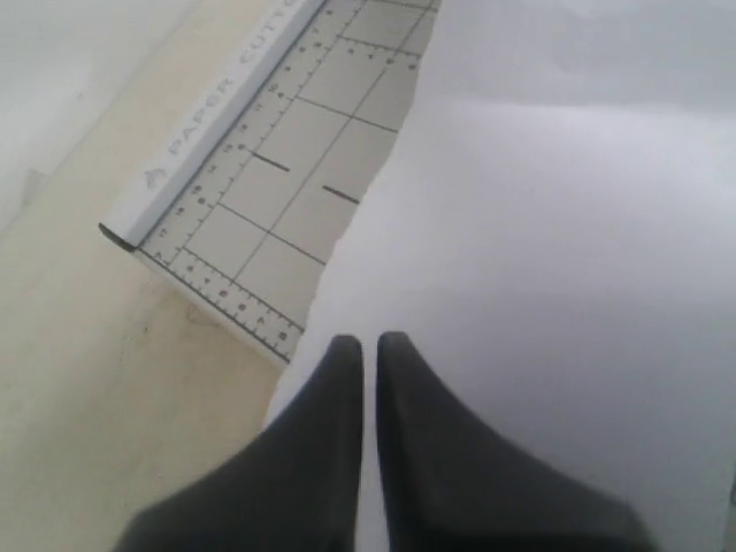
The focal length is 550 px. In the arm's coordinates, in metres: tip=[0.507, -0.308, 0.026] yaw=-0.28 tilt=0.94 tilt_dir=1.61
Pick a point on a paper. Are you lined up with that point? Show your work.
Paper: at (543, 229)
Where the gripper would land if lowered vertically: (396, 409)
Error right in the image ≈ 0.043 m
Error up in the image ≈ 0.043 m
Image right, in the arm's axes = (cos(yaw), sin(yaw)) = (cos(-0.28), sin(-0.28)) = (0.961, -0.276)
Image up, in the arm's axes = (-sin(yaw), cos(yaw)) = (0.276, 0.961)
Move = error right · image right + error up · image up = 0.043 · (0.961, -0.276) + 0.043 · (0.276, 0.961) = (0.053, 0.029) m
New position = tip + move = (0.507, -0.308) + (0.053, 0.029) = (0.560, -0.279) m
Distance to move = √(0.053² + 0.029²) = 0.060 m
Lined up (within 0.02 m)? 0.060 ≥ 0.02, so no
